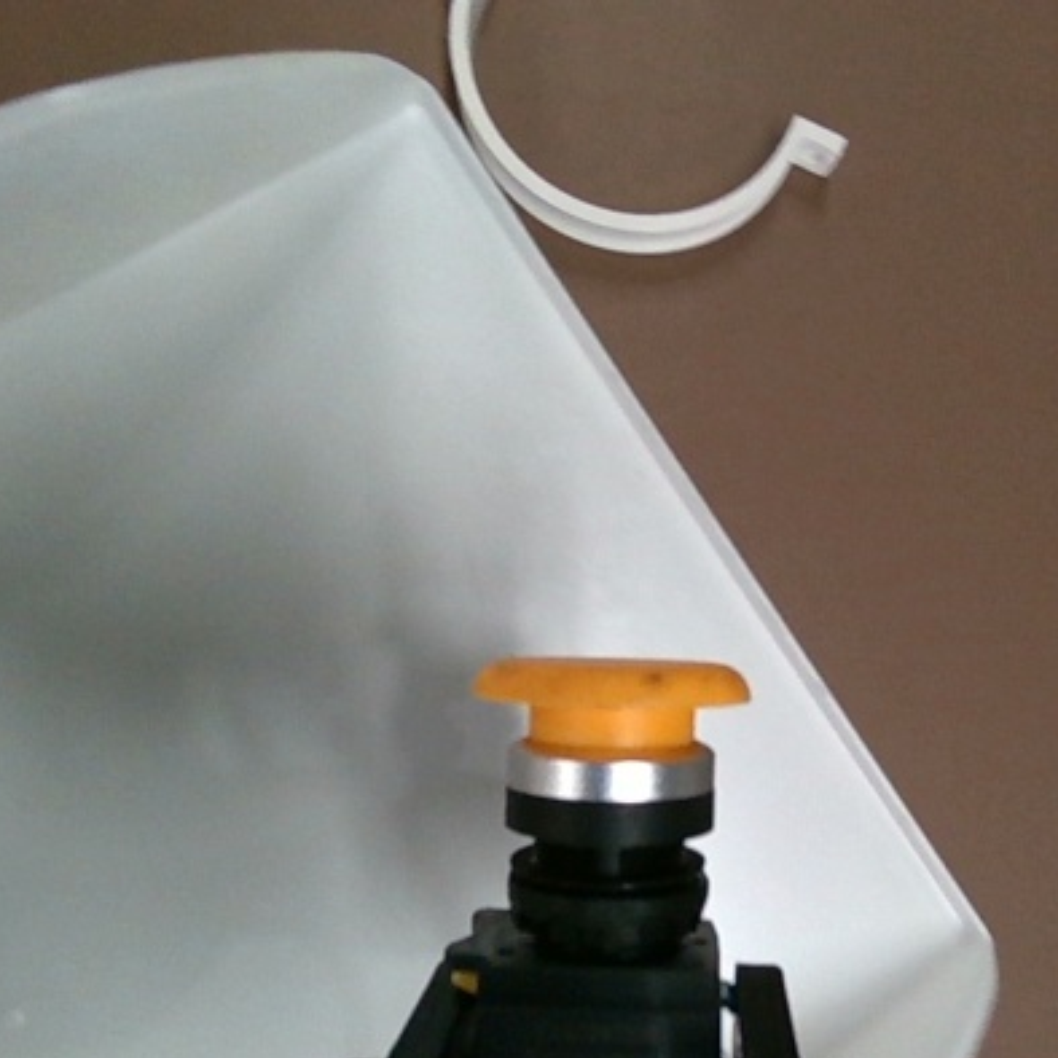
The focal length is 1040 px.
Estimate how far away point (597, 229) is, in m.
0.459
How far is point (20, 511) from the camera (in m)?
0.228
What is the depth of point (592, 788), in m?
0.140
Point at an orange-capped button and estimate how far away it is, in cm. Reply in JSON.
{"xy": [597, 710], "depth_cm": 14.3}
